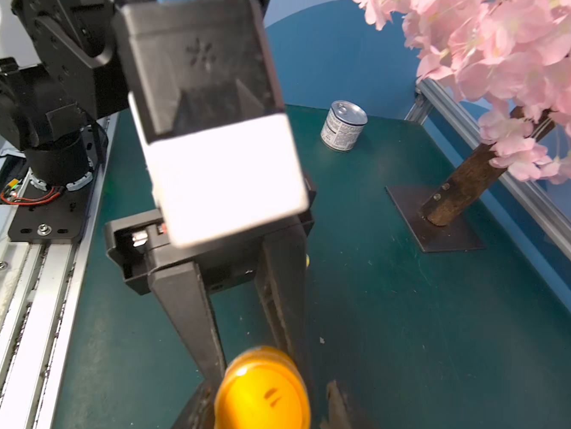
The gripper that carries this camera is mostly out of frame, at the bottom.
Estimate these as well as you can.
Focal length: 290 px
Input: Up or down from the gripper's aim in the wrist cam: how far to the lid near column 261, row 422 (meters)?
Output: 0.005 meters down.
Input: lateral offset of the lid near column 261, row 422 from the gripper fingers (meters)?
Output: 0.002 meters to the left.
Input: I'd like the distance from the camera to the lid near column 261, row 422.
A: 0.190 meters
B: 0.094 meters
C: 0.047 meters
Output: B: 0.094 meters
